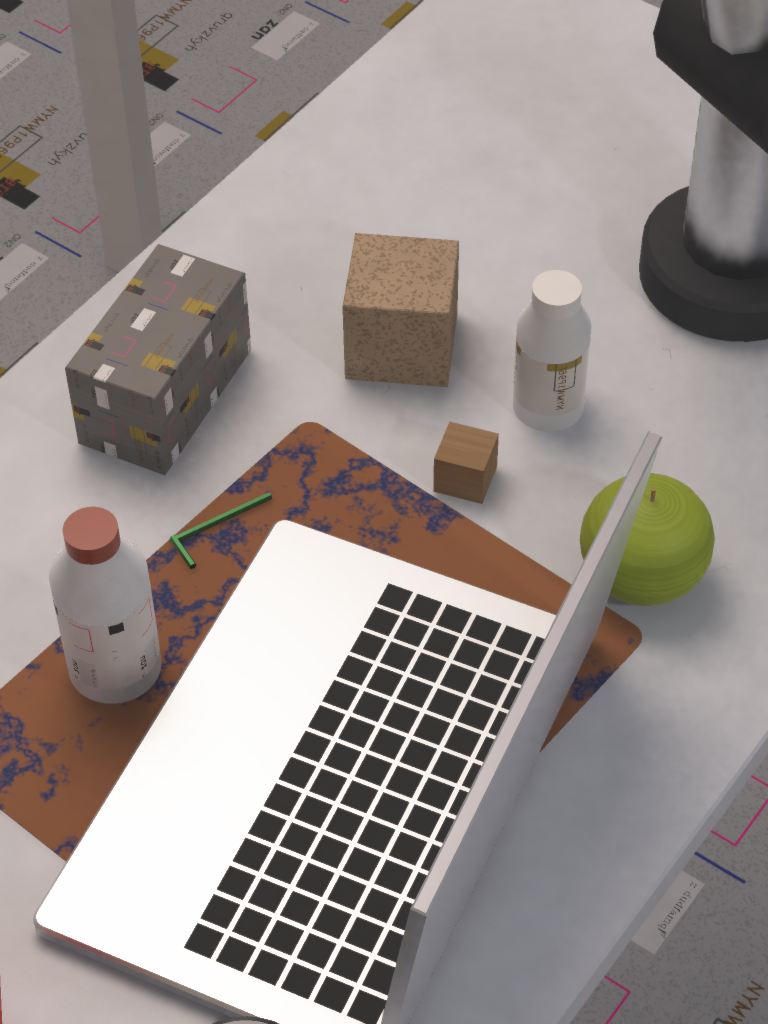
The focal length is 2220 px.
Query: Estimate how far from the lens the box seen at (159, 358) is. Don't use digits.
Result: One hundred thirty-six centimetres
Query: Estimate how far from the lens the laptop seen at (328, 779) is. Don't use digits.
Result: One hundred twenty-four centimetres
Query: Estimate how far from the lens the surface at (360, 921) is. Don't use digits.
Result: One hundred eighteen centimetres
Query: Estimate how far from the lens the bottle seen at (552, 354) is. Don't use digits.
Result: One hundred thirty-six centimetres
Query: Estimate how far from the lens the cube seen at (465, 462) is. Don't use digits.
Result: One hundred thirty-six centimetres
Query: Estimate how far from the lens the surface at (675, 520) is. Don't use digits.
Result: One hundred twenty-eight centimetres
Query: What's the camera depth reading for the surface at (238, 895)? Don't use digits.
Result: One hundred nineteen centimetres
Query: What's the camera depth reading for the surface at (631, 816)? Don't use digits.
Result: One hundred twenty-four centimetres
